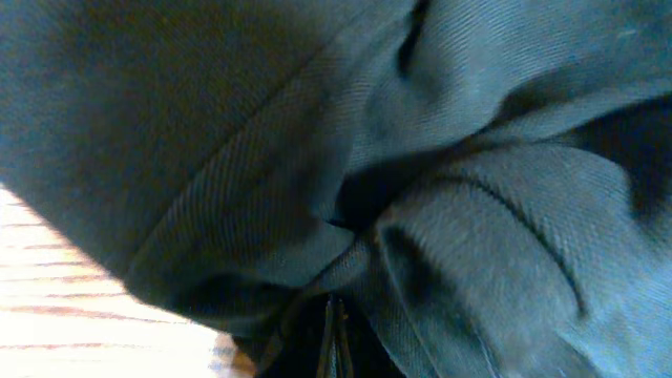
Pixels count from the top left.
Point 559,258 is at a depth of 9.8 centimetres.
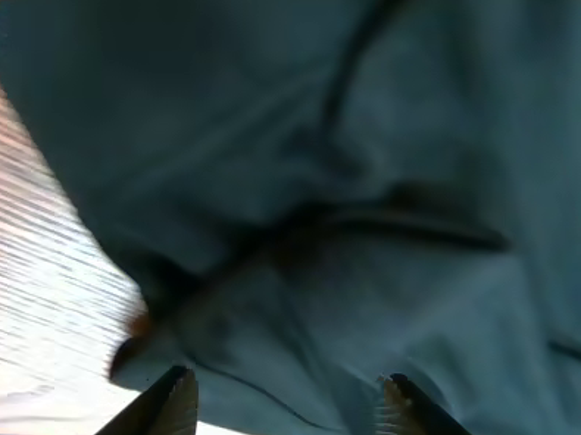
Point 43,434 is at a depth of 20.5 centimetres.
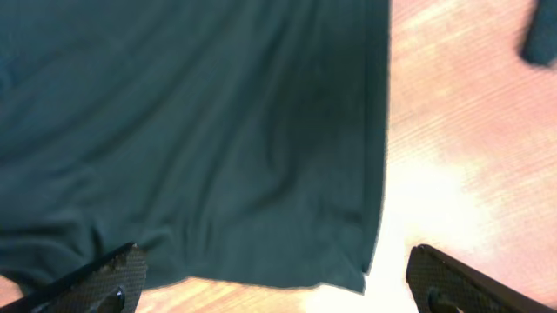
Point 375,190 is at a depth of 28.9 centimetres.
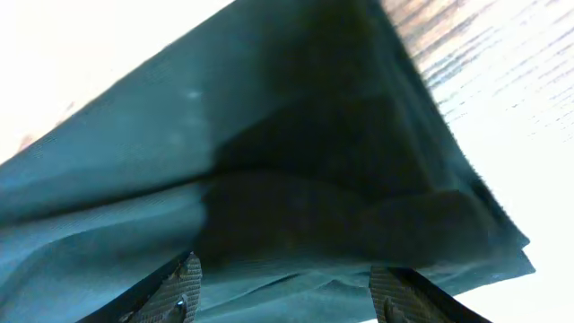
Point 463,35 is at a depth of 9.8 centimetres.
